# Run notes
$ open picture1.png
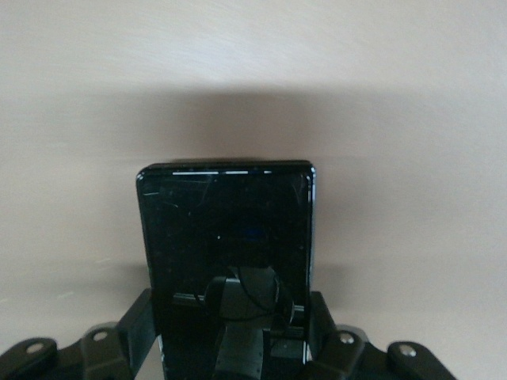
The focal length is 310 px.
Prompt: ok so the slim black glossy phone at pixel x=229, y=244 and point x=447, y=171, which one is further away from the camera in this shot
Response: The farther one is point x=447, y=171.

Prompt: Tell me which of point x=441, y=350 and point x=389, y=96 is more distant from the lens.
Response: Probably point x=441, y=350.

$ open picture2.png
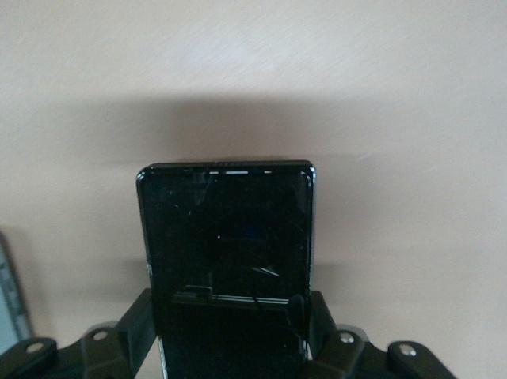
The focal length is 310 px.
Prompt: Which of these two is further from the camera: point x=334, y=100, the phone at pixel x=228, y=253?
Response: It's point x=334, y=100.

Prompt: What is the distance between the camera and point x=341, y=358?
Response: The depth is 9.8 cm.

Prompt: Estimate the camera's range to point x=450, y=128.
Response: Estimated at 14.9 cm.

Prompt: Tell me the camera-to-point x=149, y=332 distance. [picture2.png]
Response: Its depth is about 13.7 cm.

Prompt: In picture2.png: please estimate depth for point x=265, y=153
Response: Looks like 15.3 cm.

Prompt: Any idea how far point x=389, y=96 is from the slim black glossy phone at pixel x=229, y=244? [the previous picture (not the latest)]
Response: They're about 10.0 cm apart.

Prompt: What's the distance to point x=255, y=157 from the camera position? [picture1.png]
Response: I'd say 14.5 cm.

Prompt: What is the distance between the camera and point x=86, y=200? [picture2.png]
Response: The camera is 15.9 cm from point x=86, y=200.

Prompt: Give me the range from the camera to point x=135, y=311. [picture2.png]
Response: About 13.0 cm.

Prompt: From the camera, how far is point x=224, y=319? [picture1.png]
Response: Looks like 13.2 cm.

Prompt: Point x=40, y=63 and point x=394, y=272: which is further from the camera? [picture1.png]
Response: Point x=394, y=272 lies farther out.

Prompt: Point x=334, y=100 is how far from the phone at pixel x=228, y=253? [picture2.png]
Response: ~8.7 cm

